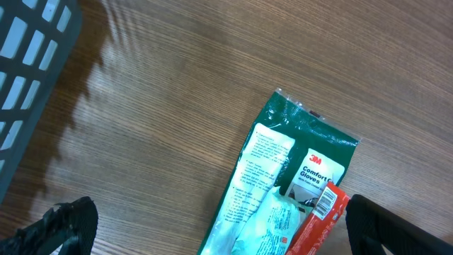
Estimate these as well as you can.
In the camera's view, shifting the gripper which way, right or left, would widen the sideways gap to the green package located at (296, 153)?
(a) right
(b) left
(b)
Would the red sachet located at (310, 236) survive a crop that discards everything to the right of the gripper?
(a) no
(b) yes
(a)
